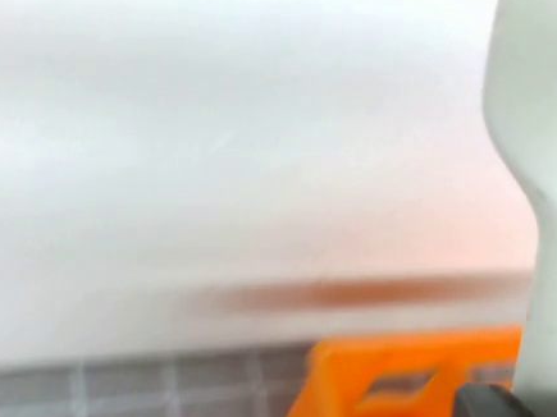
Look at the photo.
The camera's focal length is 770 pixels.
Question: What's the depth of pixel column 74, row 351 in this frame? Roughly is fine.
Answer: 0.42 metres.

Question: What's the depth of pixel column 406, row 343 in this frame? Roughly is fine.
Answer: 0.34 metres.

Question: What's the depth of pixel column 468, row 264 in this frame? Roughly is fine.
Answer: 0.44 metres.

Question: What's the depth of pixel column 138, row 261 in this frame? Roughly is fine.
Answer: 0.37 metres.

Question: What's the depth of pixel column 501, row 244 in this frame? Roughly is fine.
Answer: 0.44 metres.

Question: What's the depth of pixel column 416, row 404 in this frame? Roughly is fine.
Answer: 0.38 metres.

